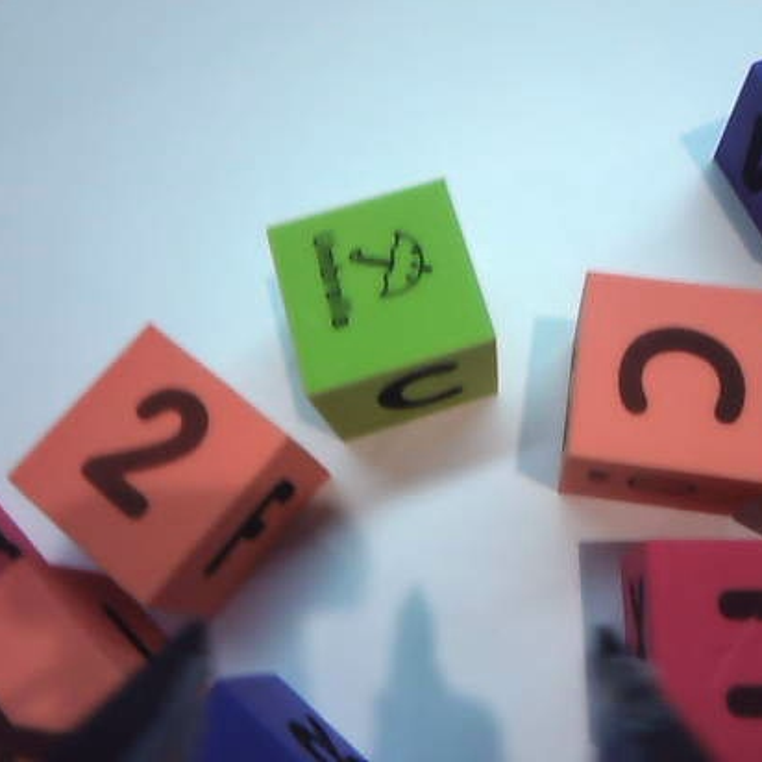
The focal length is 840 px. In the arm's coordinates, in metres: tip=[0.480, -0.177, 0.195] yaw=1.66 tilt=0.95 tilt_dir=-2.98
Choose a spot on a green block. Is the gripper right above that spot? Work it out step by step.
Green block: at (391, 322)
Going straight down, the gripper lands at: (491, 696)
Error right in the picture ~ -0.023 m
Error up in the picture ~ 0.087 m
Picture right, in the arm's axes = (cos(yaw), sin(yaw)) = (cos(1.66), sin(1.66)) = (-0.089, 0.996)
Picture up, in the arm's axes = (-sin(yaw), cos(yaw)) = (-0.996, -0.089)
Move = error right * picture right + error up * picture up = -0.023 * (-0.089, 0.996) + 0.087 * (-0.996, -0.089) = (-0.085, -0.031) m
Goal = tip + move = (0.480, -0.177) + (-0.085, -0.031) = (0.395, -0.208) m
Distance to move = sqrt((-0.085)**2 + (-0.031)**2) = 0.090 m
Lined up (within 0.02 m)? 0.090 >= 0.02, so no
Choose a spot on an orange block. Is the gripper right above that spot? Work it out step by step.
Orange block: at (159, 474)
Going straight down, the gripper lands at: (491, 696)
Error right in the picture ~ -0.078 m
Error up in the picture ~ 0.047 m
Picture right, in the arm's axes = (cos(yaw), sin(yaw)) = (cos(1.66), sin(1.66)) = (-0.089, 0.996)
Picture up, in the arm's axes = (-sin(yaw), cos(yaw)) = (-0.996, -0.089)
Move = error right * picture right + error up * picture up = -0.078 * (-0.089, 0.996) + 0.047 * (-0.996, -0.089) = (-0.040, -0.082) m
Goal = tip + move = (0.480, -0.177) + (-0.040, -0.082) = (0.440, -0.259) m
Distance to move = sqrt((-0.040)**2 + (-0.082)**2) = 0.091 m
Lined up (within 0.02 m)? 0.091 >= 0.02, so no
